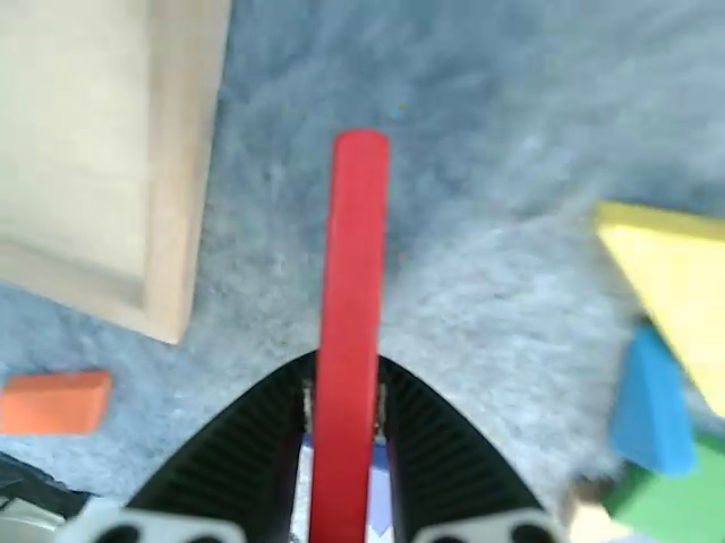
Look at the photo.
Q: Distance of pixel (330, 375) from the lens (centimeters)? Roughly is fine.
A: 9 centimeters.
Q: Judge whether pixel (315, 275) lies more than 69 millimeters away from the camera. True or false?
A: True.
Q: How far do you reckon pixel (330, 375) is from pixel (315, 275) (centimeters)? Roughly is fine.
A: 4 centimeters.
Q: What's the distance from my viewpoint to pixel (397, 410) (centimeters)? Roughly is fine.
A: 10 centimeters.
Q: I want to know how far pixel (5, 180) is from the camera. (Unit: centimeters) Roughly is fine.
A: 12 centimeters.
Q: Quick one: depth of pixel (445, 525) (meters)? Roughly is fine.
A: 0.08 meters.
